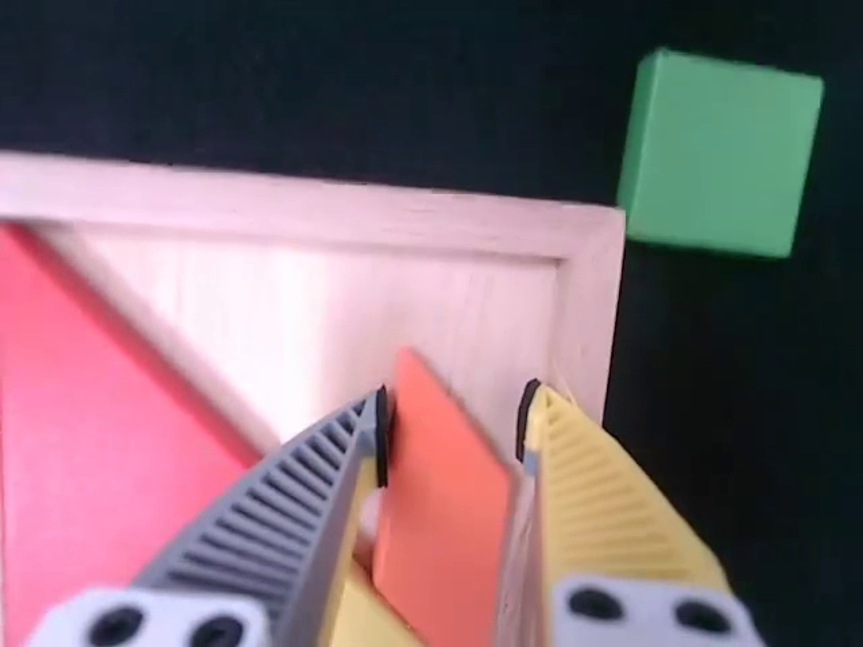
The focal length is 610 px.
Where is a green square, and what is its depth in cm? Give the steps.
Location: (722, 150)
Opposite edges: (701, 248), (733, 62)
Span in pixels = √((733 - 701)² + (248 - 62)²) = 189 px
True span ≈ 3.6 cm
Depth = focal length · true span / span in pixels = 610 · 3.6 / 189 = 11.6 cm
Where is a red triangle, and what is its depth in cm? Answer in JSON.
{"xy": [109, 446], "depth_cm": 12.4}
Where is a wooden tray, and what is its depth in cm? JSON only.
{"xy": [406, 223], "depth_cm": 12.3}
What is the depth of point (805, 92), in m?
0.120
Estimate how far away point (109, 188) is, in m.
0.117
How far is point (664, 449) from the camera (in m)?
0.137
